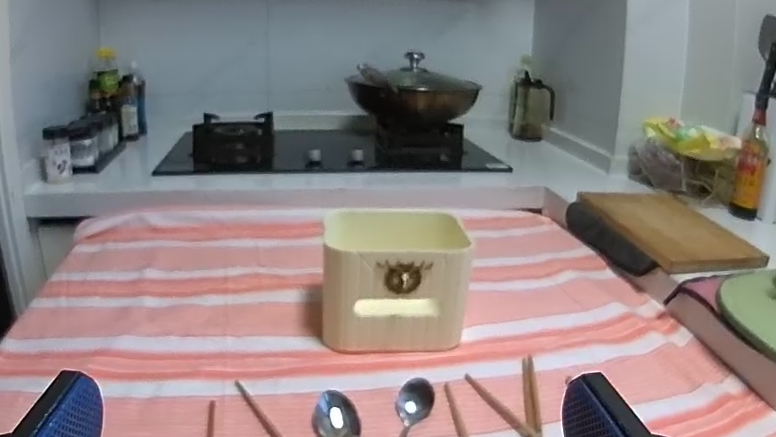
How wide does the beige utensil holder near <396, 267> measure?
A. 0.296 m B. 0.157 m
B
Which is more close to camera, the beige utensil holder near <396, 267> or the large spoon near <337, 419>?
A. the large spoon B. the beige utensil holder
A
